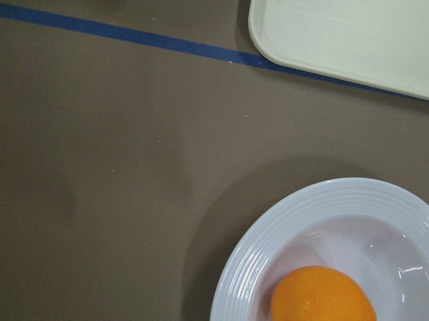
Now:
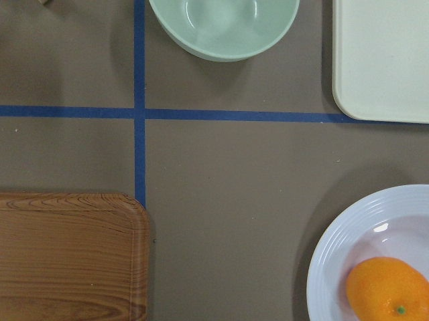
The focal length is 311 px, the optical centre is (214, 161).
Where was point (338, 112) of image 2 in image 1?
[253, 52]
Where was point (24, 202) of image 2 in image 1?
out of view
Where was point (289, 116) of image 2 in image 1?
[186, 45]
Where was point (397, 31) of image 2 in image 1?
out of view
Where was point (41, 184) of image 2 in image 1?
out of view
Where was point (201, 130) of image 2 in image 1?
[59, 41]
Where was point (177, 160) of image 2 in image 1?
[18, 76]
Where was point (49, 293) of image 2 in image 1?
out of view
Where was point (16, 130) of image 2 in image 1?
out of view
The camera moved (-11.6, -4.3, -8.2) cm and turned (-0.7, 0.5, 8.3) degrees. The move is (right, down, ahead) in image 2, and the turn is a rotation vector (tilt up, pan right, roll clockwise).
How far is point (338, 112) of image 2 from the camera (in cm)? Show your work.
Same point in image 1: (253, 52)
Lens distortion: small
With the camera's turn undone = (253, 52) rotated by (0.7, -0.5, -8.3) degrees = (234, 44)
Parallax in x = 234 - 338 = -104 px
Pixels from centre = 234 - 214 = 20 px
Depth = (focal length * move right - pixels from centre * move ahead) / parallax = (311 * (-11.6) - 20 * (-8.2)) / (-104) = (-3607.6 - (-164)) / (-104) = -3443.6 / (-104) = 33.1 cm
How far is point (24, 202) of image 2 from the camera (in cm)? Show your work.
Same point in image 1: out of view, so can't triangulate
Depth ~ 26.8 cm
